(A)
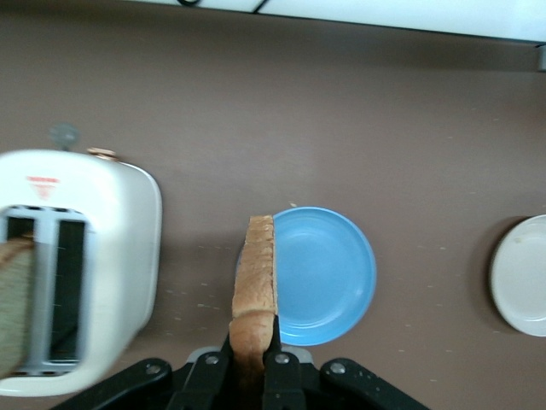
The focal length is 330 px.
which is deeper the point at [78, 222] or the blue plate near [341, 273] blue plate near [341, 273]
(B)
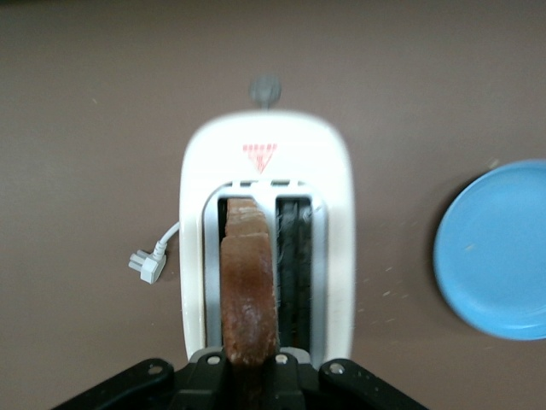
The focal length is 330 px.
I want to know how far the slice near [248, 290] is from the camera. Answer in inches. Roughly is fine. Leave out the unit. 4
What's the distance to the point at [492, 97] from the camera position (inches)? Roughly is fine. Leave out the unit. 15
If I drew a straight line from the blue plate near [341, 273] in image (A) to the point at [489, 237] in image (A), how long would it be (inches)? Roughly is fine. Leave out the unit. 10
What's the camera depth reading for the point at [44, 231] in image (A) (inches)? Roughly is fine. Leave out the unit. 11
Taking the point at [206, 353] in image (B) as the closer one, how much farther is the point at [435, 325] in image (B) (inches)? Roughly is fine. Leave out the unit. 11
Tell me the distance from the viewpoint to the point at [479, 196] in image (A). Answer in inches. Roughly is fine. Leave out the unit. 21
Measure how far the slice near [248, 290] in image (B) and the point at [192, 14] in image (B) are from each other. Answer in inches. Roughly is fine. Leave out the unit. 15
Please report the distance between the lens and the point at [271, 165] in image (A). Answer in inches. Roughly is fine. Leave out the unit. 19
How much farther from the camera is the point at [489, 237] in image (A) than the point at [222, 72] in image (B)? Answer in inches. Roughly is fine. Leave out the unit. 6
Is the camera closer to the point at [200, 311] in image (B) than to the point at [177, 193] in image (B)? yes
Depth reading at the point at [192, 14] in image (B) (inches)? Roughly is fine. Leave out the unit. 15
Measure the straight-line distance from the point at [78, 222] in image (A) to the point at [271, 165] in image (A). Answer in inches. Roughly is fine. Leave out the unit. 10
